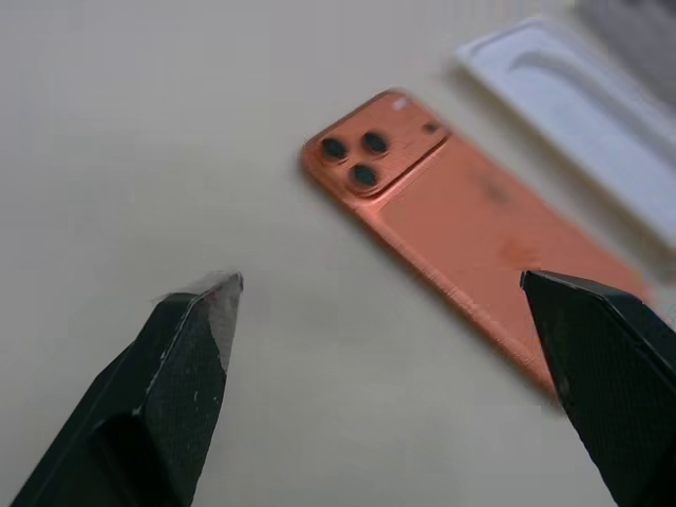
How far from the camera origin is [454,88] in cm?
20.7

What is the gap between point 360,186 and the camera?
6.65 inches

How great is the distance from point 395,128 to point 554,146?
8.1 cm

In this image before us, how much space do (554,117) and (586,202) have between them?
47 mm

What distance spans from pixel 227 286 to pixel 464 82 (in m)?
0.176

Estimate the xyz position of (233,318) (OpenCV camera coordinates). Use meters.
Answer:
(-0.024, 0.014, 0.095)

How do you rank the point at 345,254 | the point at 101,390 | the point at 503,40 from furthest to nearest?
the point at 503,40 > the point at 345,254 > the point at 101,390

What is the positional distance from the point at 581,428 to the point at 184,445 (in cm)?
7.0

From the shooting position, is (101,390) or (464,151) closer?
(101,390)

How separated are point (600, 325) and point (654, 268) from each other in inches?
5.54

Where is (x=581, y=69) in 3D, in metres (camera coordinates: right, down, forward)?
(0.134, -0.102, 0.226)

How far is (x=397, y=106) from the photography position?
19.1 centimetres

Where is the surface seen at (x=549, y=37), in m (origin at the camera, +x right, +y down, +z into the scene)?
(0.120, -0.124, 0.233)

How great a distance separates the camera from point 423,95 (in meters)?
0.201

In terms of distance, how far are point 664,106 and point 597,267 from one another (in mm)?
122

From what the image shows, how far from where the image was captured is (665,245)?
0.182m

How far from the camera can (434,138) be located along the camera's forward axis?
7.34 inches

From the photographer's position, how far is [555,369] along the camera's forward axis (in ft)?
0.277

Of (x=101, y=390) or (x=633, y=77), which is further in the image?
(x=633, y=77)

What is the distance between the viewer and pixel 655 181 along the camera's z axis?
7.78 inches

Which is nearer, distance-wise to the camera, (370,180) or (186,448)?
(186,448)

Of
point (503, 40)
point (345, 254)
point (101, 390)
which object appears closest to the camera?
point (101, 390)

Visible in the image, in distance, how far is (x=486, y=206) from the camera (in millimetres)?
177
